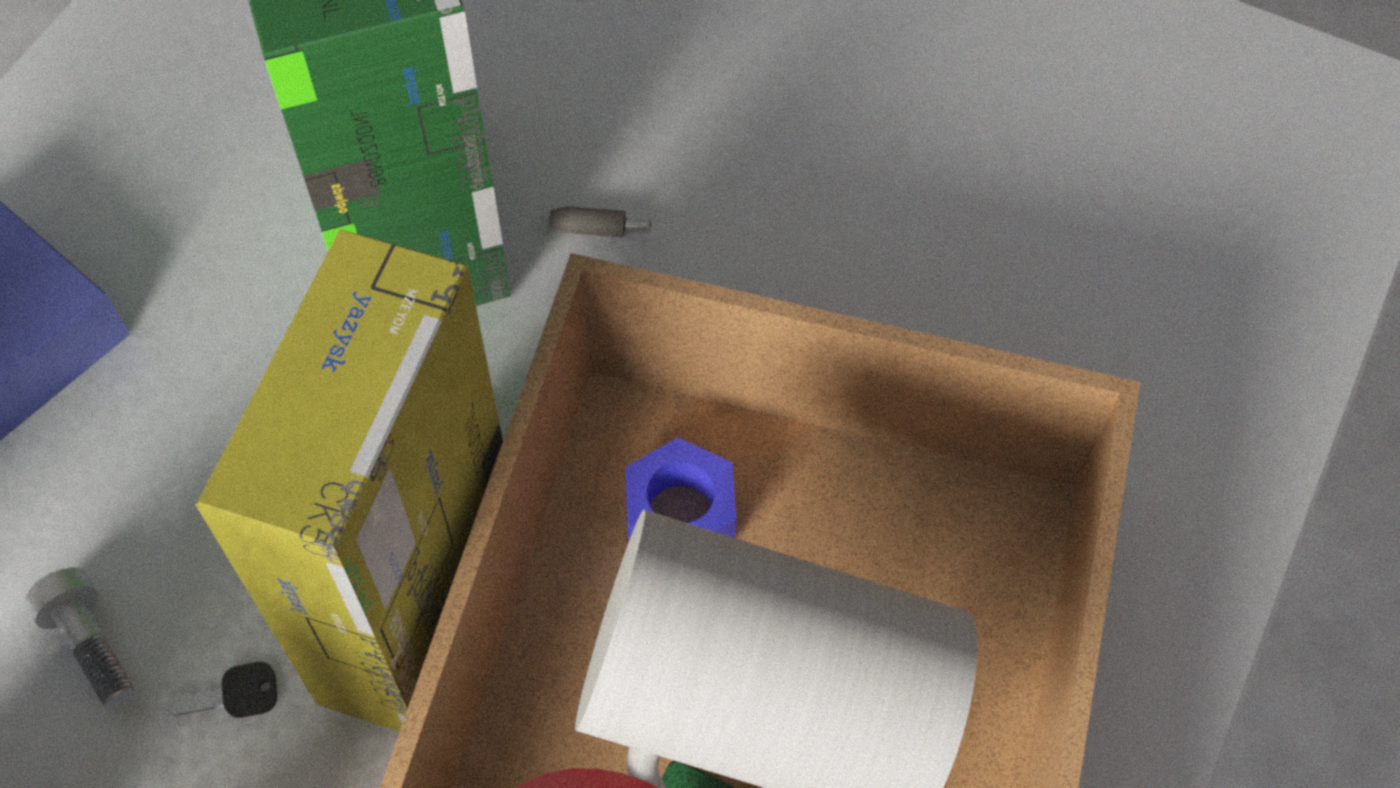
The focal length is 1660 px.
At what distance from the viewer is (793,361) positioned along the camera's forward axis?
59.5cm

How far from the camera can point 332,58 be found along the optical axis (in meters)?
0.513

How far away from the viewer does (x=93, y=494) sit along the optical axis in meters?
0.618

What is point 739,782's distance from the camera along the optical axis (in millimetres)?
566

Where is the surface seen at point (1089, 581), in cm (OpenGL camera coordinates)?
(12.3, -5.9, -52.7)

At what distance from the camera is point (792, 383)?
1.999 ft

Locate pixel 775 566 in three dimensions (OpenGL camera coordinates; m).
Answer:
(0.022, -0.050, -0.479)

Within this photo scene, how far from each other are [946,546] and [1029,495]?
3.8cm

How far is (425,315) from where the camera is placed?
0.462 metres

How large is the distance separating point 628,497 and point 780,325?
0.272 feet

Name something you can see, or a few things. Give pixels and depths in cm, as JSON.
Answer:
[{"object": "key", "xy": [233, 693], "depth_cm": 57.9}, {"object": "box", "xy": [388, 125], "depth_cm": 54.8}]

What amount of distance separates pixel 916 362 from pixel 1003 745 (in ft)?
0.444

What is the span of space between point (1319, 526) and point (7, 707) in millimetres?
1165

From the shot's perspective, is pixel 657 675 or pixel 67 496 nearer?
pixel 657 675

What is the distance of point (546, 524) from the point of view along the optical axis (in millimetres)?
611

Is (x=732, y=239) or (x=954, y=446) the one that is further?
(x=732, y=239)

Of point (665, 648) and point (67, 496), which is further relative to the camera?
point (67, 496)

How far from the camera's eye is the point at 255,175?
68.8cm
